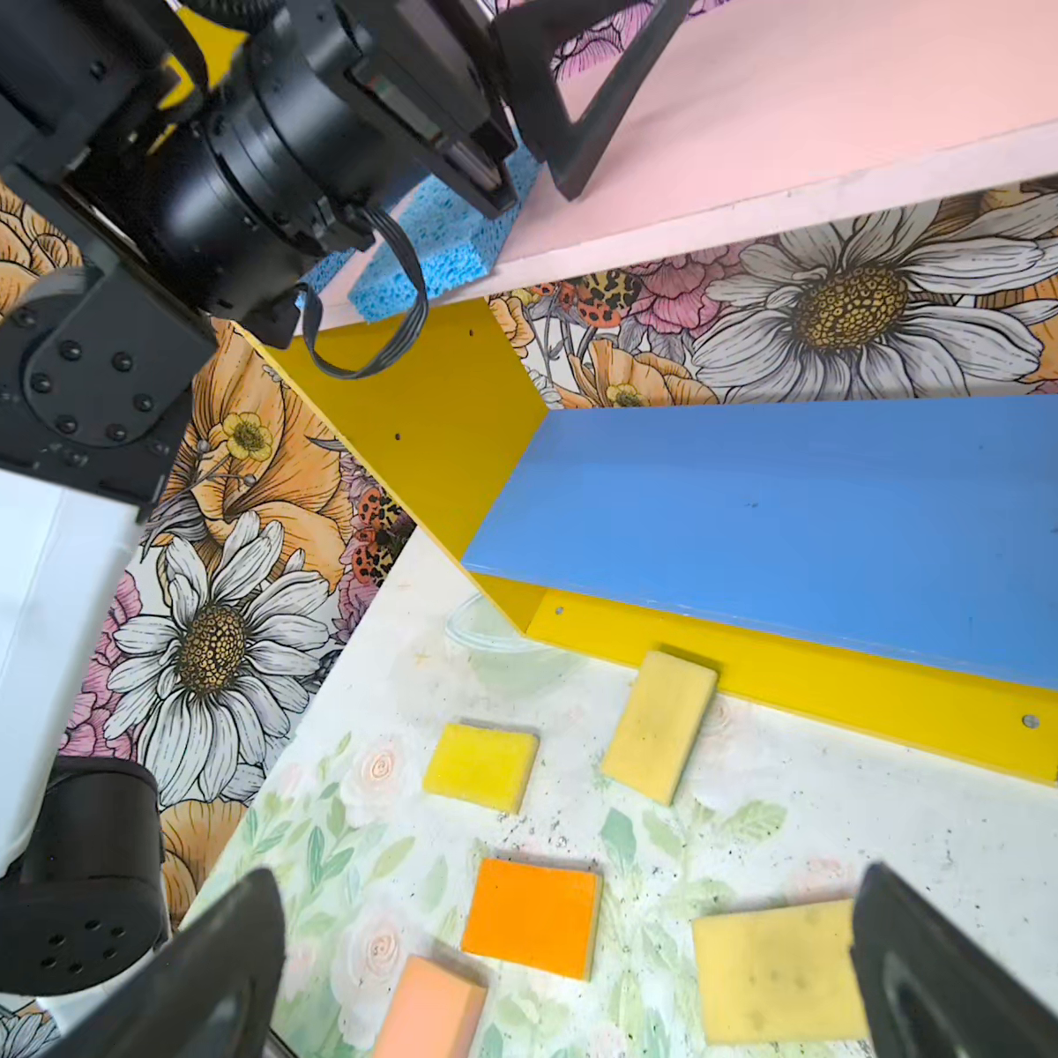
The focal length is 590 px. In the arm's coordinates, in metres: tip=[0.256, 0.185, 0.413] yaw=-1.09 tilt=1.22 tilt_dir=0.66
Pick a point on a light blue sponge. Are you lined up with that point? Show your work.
Light blue sponge: pixel (456, 236)
Spot straight below the gripper: (843, 1049)
Error right in the image ≈ -0.046 m
Error up in the image ≈ 0.253 m
Image right, in the arm's axes = (cos(yaw), sin(yaw)) = (cos(-1.09), sin(-1.09)) = (0.462, -0.887)
Image up, in the arm's axes = (-sin(yaw), cos(yaw)) = (0.887, 0.462)
Move = error right * image right + error up * image up = -0.046 * (0.462, -0.887) + 0.253 * (0.887, 0.462) = (0.203, 0.158) m
New position = tip + move = (0.256, 0.185) + (0.203, 0.158) = (0.459, 0.343) m
Distance to move = sqrt(0.203^2 + 0.158^2) = 0.257 m
Lined up (within 0.02 m)? 0.257 >= 0.02, so no
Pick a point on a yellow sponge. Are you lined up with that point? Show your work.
Yellow sponge: pixel (650, 747)
Spot straight below the gripper: (843, 1049)
Error right in the image ≈ -0.100 m
Error up in the image ≈ 0.198 m
Image right, in the arm's axes = (cos(yaw), sin(yaw)) = (cos(-1.09), sin(-1.09)) = (0.462, -0.887)
Image up, in the arm's axes = (-sin(yaw), cos(yaw)) = (0.887, 0.462)
Move = error right * image right + error up * image up = -0.100 * (0.462, -0.887) + 0.198 * (0.887, 0.462) = (0.129, 0.180) m
New position = tip + move = (0.256, 0.185) + (0.129, 0.180) = (0.385, 0.365) m
Distance to move = sqrt(0.129^2 + 0.180^2) = 0.221 m
Lined up (within 0.02 m)? 0.221 >= 0.02, so no
